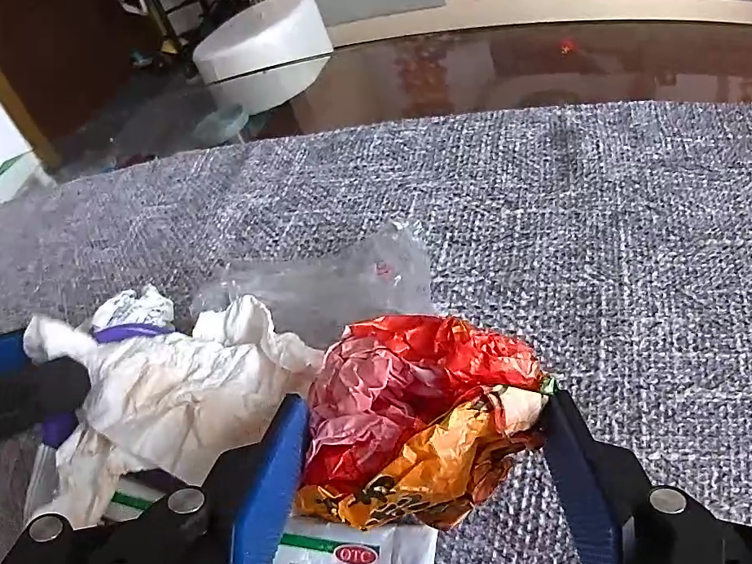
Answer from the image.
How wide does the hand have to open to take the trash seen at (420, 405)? About 5.1 centimeters.
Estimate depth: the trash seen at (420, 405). About 11.0 centimeters.
